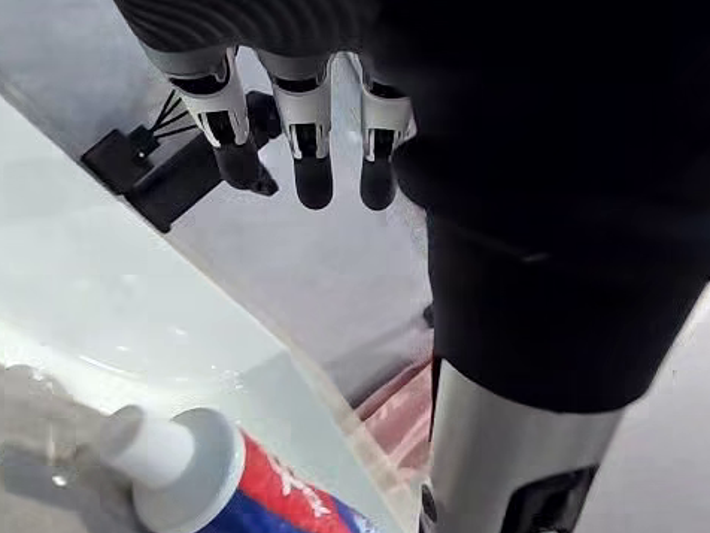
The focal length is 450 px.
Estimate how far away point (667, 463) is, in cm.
122.5
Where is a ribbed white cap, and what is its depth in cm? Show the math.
Location: (149, 448)
Endpoints: (103, 426), (185, 467)
Size in pixels = √((185 - 103)² + (467 - 426)²) = 92 px
Physical size ≈ 2.2 cm
Depth = focal length · physical size / size in pixels = 450 · 2.2 / 92 = 10.8 cm
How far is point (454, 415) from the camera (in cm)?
7.4
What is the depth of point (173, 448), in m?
0.117
